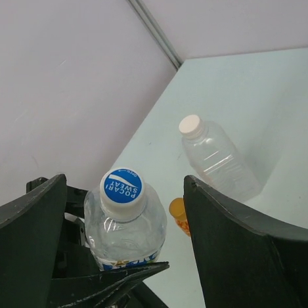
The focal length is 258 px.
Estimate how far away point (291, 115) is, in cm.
56.5
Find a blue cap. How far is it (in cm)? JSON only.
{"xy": [122, 185], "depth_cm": 18.0}
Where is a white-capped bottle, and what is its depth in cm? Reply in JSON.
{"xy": [219, 160], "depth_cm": 43.6}
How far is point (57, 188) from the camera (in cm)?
13.1
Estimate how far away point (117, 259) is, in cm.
21.1
